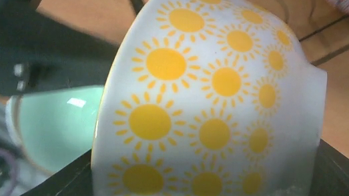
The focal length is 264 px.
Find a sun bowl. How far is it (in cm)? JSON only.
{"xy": [211, 122], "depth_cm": 7.0}
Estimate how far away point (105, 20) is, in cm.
39.1
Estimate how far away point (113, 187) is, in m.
0.068
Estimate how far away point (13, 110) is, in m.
0.273
